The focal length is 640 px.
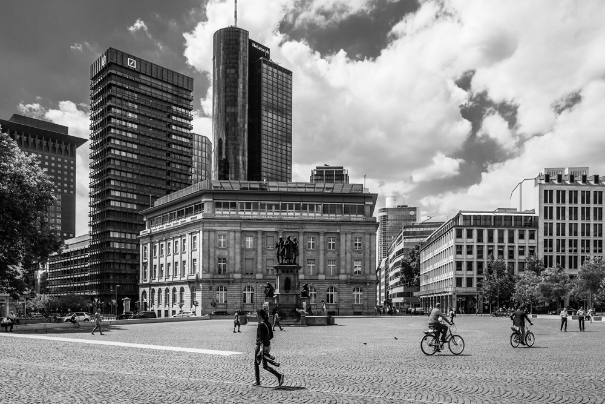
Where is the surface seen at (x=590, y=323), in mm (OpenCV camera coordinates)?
(29864, 12561, 66750)

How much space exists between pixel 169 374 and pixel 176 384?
90.0 inches

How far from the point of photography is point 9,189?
153ft

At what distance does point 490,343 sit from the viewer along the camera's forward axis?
109ft

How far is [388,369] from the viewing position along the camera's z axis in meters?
20.7

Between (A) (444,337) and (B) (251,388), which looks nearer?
(B) (251,388)

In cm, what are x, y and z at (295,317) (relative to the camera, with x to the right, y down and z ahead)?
(-64, 1056, 5875)

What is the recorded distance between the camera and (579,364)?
22.5m

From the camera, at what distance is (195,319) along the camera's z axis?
76.2 metres

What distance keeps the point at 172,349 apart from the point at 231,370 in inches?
356

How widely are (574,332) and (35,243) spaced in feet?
135

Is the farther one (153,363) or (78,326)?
(78,326)

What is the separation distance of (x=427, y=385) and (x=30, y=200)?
40371mm

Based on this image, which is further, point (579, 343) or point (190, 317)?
point (190, 317)

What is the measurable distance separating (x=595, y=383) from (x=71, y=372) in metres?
15.3

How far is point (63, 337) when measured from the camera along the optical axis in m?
38.3

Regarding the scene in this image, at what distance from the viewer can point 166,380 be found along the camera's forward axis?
17.9 m

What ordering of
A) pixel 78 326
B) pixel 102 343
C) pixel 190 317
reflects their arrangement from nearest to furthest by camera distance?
pixel 102 343
pixel 78 326
pixel 190 317

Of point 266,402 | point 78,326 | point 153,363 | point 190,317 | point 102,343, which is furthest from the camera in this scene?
point 190,317

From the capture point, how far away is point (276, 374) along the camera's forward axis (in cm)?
1662

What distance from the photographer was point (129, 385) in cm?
1714

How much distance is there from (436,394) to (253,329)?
34.8m

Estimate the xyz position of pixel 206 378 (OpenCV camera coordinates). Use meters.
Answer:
(-2.73, 5.03, 18.30)
